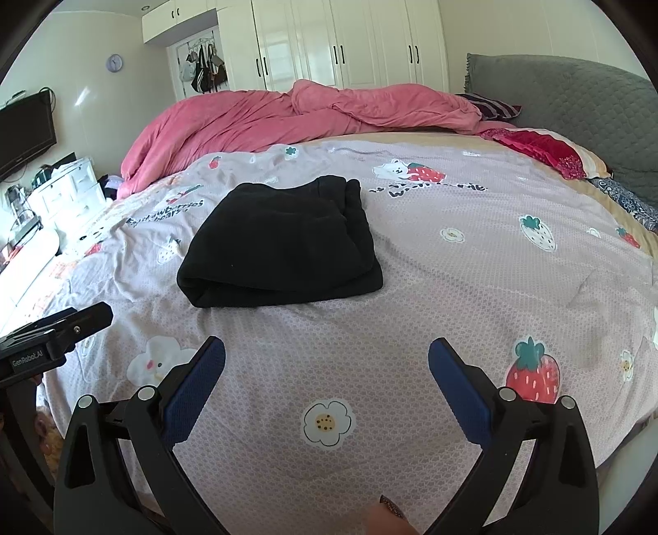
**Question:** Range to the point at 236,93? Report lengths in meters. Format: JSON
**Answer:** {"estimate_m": 0.983}

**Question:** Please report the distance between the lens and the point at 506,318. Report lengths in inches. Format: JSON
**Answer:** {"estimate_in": 6.5}

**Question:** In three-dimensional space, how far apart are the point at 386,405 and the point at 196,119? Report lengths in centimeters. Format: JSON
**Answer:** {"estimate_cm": 118.4}

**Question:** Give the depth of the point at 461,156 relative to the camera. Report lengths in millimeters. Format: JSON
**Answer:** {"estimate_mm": 575}

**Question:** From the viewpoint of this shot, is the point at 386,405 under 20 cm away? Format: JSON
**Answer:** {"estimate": true}

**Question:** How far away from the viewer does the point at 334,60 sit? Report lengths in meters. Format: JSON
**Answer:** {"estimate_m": 1.944}

